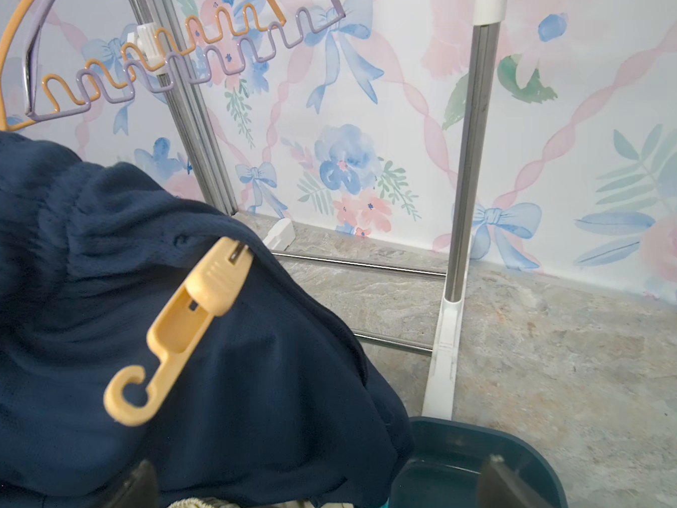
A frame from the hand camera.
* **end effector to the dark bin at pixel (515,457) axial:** 17 cm
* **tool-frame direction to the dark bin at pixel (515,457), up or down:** down
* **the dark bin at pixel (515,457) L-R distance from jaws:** 19 cm right
